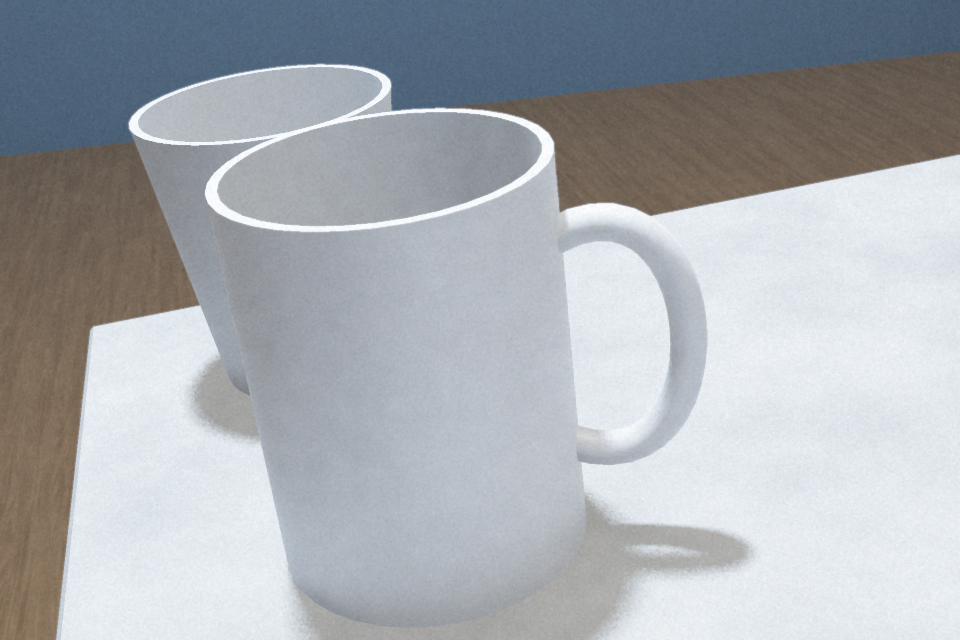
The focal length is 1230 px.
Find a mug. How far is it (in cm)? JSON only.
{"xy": [428, 356], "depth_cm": 29.2}
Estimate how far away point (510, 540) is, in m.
0.323
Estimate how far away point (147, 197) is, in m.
3.063
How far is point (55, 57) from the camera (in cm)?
340.5
